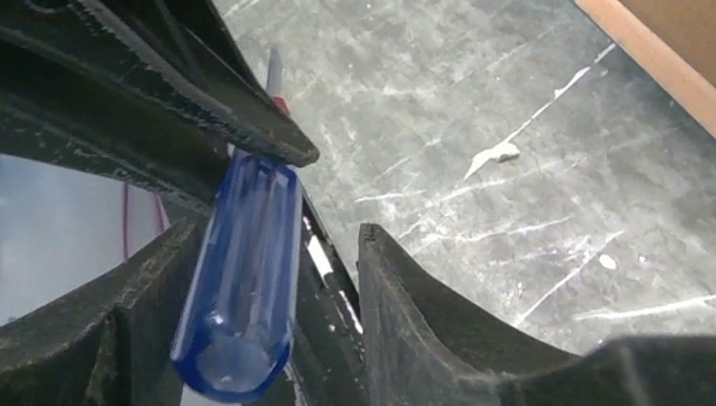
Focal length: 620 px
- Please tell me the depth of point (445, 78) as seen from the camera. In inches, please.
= 15.1
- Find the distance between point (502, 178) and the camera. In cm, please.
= 35.2
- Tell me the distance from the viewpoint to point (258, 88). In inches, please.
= 6.6
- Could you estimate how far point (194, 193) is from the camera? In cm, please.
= 16.4
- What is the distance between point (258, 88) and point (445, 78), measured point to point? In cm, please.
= 23.5
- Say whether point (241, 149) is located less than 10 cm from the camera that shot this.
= no
